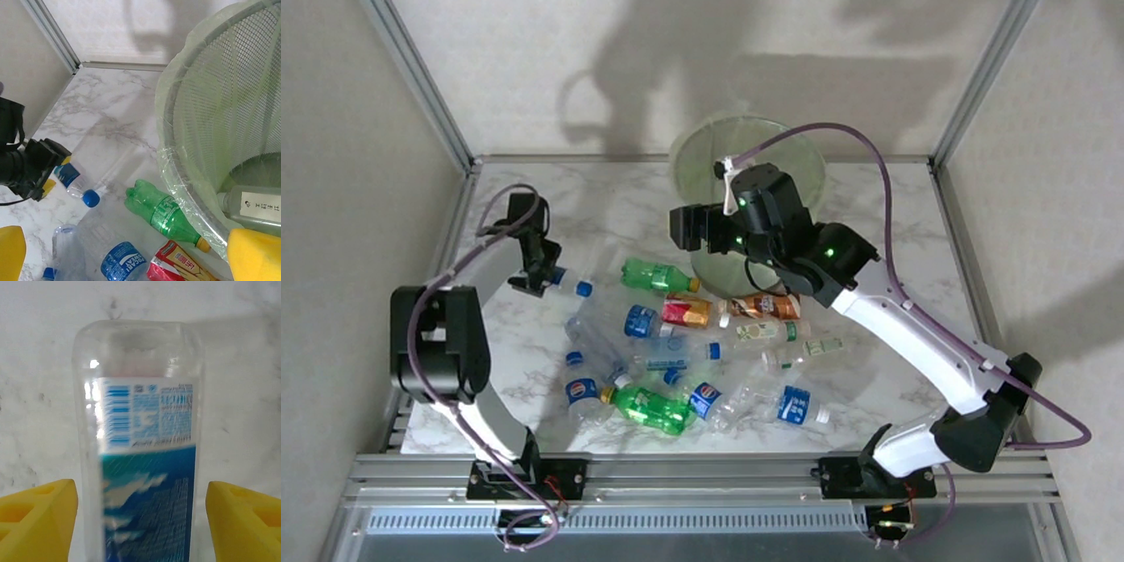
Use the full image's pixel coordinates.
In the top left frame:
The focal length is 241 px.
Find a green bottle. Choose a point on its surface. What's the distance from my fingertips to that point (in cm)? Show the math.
Where the fingertips would meet: pixel (126, 240), depth ≈ 9.3 cm
Green bottle: pixel (164, 209), depth ≈ 37.7 cm
Forward = object depth - fingertip depth = 37.7 - 9.3 = 28.4 cm
Right of the fingertips ≈ 6.2 cm
Down from the fingertips ≈ 6.2 cm
Total distance = √(forward² + right² + down²) = √(28.4² + 6.2² + 6.2²) = 29.7 cm
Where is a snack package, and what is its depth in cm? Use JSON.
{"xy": [183, 271], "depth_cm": 32.4}
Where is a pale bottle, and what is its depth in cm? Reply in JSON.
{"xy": [271, 209], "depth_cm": 30.6}
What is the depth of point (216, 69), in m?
0.237
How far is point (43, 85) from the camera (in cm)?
77.7
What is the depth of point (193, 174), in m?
0.163
